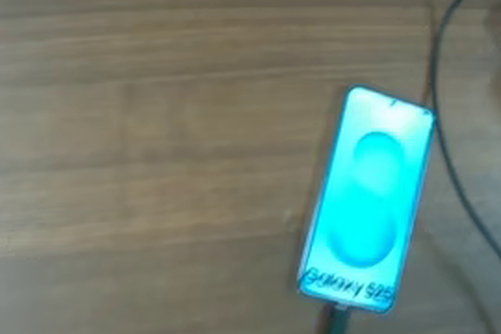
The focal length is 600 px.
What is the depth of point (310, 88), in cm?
42.1
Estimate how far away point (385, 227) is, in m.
0.417
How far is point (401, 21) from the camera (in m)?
0.447
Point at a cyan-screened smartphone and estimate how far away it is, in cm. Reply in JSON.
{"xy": [366, 206], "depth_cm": 41.5}
